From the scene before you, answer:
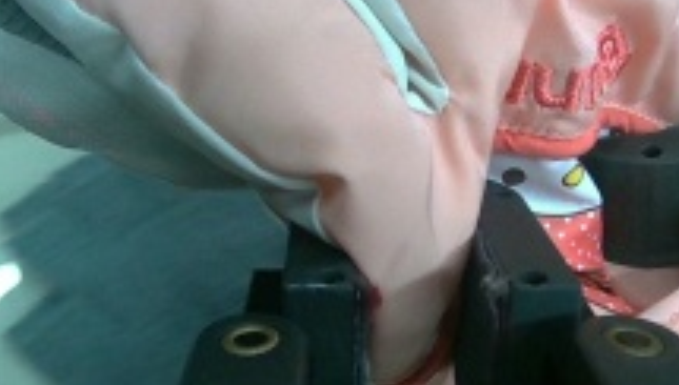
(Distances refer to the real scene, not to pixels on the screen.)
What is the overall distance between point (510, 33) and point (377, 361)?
4.6 cm

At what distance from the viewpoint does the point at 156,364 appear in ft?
0.857

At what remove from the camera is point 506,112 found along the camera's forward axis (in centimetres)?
9.8

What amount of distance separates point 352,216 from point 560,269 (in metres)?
0.025

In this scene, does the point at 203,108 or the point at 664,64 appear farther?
the point at 664,64

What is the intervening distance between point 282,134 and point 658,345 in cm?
4.5

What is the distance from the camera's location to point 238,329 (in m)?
0.072

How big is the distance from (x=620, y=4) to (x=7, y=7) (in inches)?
3.04

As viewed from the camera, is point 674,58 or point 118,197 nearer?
point 674,58

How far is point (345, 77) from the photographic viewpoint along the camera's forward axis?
7.5 cm

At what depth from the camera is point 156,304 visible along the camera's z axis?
271mm

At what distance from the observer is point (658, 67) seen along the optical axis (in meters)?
0.102

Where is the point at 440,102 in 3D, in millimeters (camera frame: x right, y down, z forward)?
(12, -11, 82)

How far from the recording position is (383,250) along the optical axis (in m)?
0.083

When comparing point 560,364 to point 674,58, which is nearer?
point 560,364

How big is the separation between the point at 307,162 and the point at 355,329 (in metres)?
0.020

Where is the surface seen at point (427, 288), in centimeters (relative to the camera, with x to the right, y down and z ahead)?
(1.1, 1.2, 8.8)

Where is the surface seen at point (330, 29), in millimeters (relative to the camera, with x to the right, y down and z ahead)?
(-1, -17, 73)

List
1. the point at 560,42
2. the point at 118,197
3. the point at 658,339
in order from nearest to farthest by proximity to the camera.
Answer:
1. the point at 658,339
2. the point at 560,42
3. the point at 118,197

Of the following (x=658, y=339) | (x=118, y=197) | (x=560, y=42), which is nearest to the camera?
(x=658, y=339)

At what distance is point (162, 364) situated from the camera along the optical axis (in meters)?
0.262

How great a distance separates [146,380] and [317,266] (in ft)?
0.657

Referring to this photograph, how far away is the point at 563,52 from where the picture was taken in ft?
0.302
